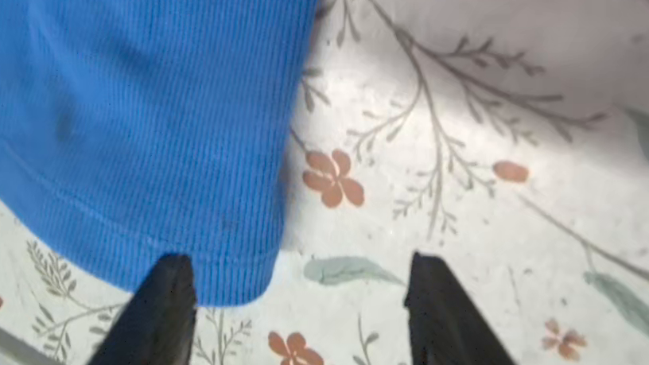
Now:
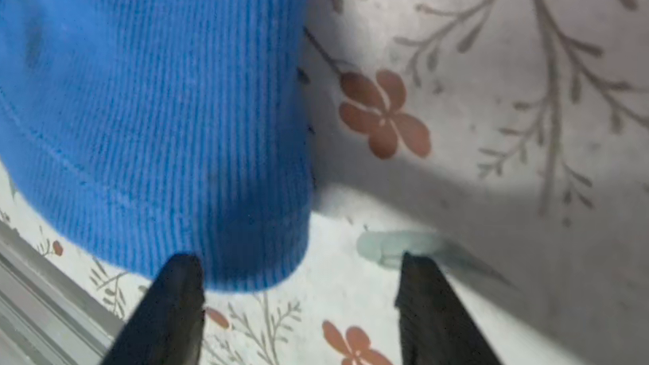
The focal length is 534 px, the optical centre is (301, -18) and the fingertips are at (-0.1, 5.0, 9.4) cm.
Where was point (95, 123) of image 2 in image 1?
[130, 186]
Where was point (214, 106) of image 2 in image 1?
[232, 174]
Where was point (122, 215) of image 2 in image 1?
[150, 253]
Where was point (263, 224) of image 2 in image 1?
[259, 256]
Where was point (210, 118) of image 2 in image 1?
[228, 183]
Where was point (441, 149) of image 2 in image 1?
[371, 201]
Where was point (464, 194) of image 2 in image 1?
[383, 229]
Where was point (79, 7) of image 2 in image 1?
[121, 100]
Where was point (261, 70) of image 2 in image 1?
[268, 151]
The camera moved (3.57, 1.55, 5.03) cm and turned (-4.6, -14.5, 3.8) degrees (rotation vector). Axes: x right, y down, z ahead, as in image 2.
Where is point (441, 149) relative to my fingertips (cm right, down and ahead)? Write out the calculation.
Same point in image 1: (371, 201)
Lens distortion: small
Without the rotation = (371, 201) rotated by (4.6, 14.5, -3.8) degrees = (526, 156)
Disparity in x = 526 - 441 = 85 px
Pixels from centre = 526 - 301 = 225 px
Depth = (focal length * move right - pixels from centre * move ahead) / disparity = (534 * 3.57 - 225 * 5.03) / 85 = (1906.38 - 1131.75) / 85 = 774.63 / 85 = 9.1 cm
Right of the camera: about 2.4 cm
Down from the camera: about 2.7 cm
From the fingertips = (right, down, depth) - fingertips = (2.4, 2.7, 9.1) - (-0.1, 5.0, 9.4) = (2.5, -2.3, -0.3) cm
Between the fingers? no
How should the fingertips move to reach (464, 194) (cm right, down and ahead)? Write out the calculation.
Same point in image 1: (383, 229)
Lens distortion: small
Without the rotation = (383, 229) rotated by (4.6, 14.5, -3.8) degrees = (541, 185)
Disparity in x = 541 - 464 = 77 px
Pixels from centre = 541 - 301 = 240 px
Depth = (focal length * move right - pixels from centre * move ahead) / disparity = (534 * 3.57 - 240 * 5.03) / 77 = (1906.38 - 1207.2) / 77 = 699.18 / 77 = 9.1 cm
Right of the camera: about 2.8 cm
Down from the camera: about 3.4 cm
From the fingertips = (right, down, depth) - fingertips = (2.8, 3.4, 9.1) - (-0.1, 5.0, 9.4) = (2.9, -1.6, -0.3) cm
Between the fingers? maybe
